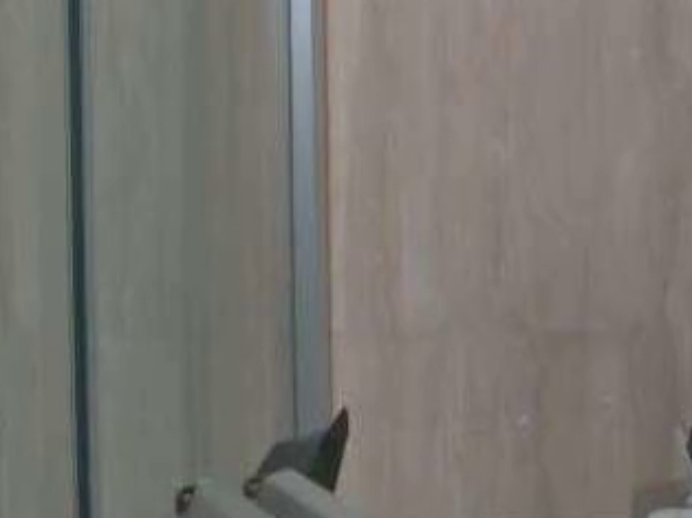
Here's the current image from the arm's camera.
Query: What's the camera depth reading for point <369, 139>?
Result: 0.711 metres.
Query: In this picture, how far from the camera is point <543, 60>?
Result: 0.672 metres.
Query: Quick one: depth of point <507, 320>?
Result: 0.687 metres.
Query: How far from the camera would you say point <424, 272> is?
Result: 0.701 metres.
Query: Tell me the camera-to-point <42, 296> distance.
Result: 0.461 metres.
